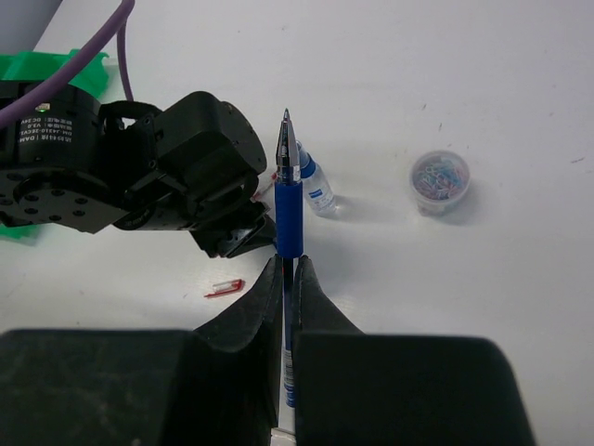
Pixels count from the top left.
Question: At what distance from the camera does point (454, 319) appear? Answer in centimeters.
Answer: about 36 cm

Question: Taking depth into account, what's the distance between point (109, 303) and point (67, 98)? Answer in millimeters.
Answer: about 339 mm

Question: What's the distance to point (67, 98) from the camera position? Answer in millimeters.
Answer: about 216 mm

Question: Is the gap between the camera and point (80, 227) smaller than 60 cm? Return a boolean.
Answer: true

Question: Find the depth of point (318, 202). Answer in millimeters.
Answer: about 406 mm

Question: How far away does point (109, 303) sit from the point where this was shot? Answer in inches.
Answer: about 19 in

